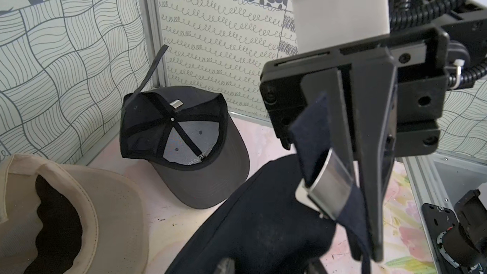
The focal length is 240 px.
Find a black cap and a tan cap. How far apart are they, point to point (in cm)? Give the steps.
Black cap: pixel (179, 129), depth ≈ 56.2 cm
Tan cap: pixel (41, 243), depth ≈ 35.6 cm
Gap in the image plane ≈ 20.7 cm
Depth gap = 56.2 - 35.6 = 20.6 cm
Total distance = √(gap in the image plane² + depth gap²) = √(20.7² + 20.6²) = 29.2 cm
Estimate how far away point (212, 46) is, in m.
0.647
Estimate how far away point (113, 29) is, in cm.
52.1
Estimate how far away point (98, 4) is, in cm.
46.8
